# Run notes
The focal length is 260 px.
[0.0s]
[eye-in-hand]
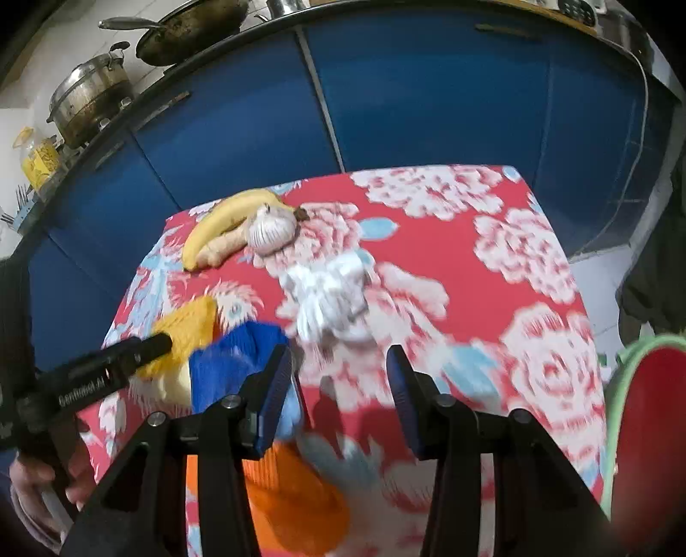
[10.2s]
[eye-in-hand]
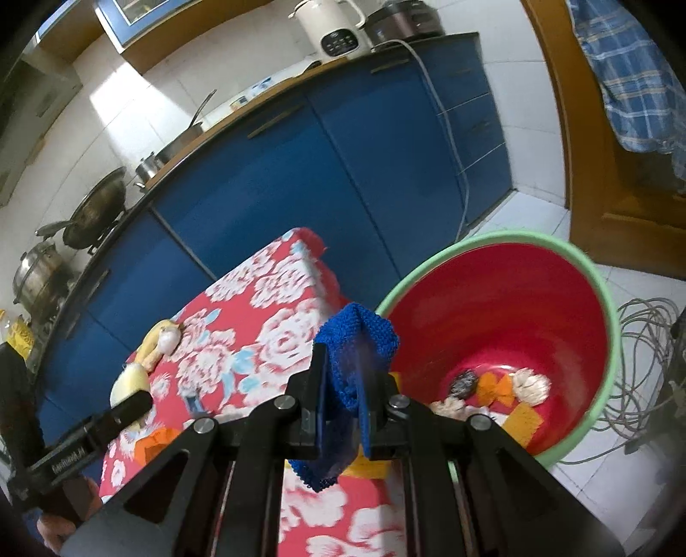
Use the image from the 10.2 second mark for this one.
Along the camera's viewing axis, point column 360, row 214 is 30 inches out.
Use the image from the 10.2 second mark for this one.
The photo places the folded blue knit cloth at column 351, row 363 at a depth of 4 inches.
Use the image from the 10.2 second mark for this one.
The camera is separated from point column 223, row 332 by 14 inches.
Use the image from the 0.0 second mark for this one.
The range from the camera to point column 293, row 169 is 19 inches.
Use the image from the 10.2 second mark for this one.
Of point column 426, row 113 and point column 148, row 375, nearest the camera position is point column 148, row 375.
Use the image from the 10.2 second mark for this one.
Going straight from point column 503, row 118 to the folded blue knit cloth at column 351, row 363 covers 48 inches.
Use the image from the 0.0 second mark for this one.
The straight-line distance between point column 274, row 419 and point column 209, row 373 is 3 inches.
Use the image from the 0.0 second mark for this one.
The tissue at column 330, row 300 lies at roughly 6 inches from the camera.
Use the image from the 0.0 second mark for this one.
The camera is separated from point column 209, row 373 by 5 inches.
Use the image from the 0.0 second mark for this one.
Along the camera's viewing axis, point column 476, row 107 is 14 inches out.
